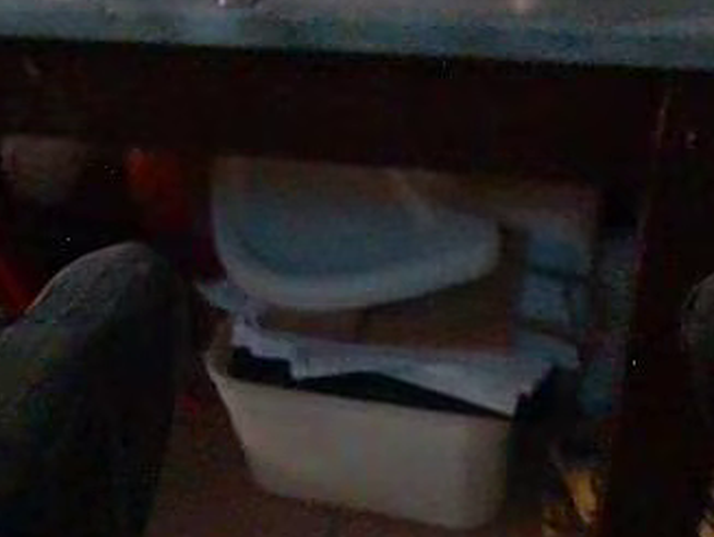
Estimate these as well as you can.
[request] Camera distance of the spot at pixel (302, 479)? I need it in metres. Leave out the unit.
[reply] 0.909
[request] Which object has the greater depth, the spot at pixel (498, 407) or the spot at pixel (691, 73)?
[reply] spot at pixel (498, 407)
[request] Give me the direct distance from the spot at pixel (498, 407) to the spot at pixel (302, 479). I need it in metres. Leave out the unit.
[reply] 0.243
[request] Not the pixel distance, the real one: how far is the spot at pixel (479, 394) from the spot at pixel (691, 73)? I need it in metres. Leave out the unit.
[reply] 0.477
